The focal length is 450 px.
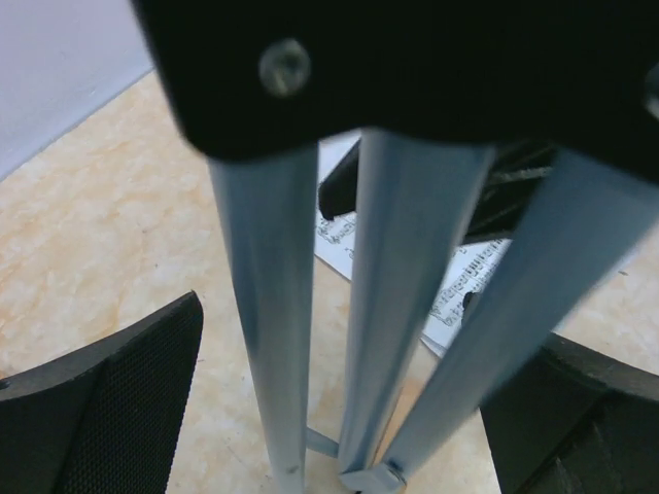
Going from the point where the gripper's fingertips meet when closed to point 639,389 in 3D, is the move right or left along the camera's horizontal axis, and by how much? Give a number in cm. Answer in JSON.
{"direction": "right", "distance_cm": 5.0}

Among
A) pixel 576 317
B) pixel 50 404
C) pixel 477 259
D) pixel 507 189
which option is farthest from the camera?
pixel 477 259

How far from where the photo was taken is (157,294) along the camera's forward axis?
39.3 cm

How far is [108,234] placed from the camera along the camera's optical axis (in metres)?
0.44

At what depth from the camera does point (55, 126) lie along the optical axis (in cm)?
55.7

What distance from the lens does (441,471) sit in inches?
11.55

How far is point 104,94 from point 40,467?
0.64m

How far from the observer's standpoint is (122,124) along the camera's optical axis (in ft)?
1.80

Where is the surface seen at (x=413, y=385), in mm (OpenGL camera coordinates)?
(63, -103, -331)

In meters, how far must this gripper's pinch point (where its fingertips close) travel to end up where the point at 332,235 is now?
0.27

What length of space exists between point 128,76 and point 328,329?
0.48 metres

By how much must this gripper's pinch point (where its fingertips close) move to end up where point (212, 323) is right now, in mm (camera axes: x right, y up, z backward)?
(-99, -45, -223)

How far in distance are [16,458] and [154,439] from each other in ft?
0.17

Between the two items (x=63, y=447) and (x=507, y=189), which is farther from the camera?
(x=507, y=189)

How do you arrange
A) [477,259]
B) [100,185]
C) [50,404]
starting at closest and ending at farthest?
[50,404], [477,259], [100,185]

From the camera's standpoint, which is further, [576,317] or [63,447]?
[576,317]

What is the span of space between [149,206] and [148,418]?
391 mm

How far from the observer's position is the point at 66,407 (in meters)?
0.07

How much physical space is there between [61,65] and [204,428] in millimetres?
478

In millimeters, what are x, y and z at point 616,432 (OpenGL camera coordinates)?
(46, -30, -70)

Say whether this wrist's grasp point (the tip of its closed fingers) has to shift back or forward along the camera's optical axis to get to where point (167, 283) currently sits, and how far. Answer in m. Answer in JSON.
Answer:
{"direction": "forward", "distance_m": 0.251}

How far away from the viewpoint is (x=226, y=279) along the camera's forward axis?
397mm

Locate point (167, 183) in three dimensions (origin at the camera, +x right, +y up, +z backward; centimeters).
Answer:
(-17.4, 6.8, -47.9)

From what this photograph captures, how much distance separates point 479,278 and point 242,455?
0.23 metres

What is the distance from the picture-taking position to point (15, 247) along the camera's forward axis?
436 millimetres

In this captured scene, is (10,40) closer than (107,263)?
No

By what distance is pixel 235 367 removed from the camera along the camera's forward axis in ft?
1.14
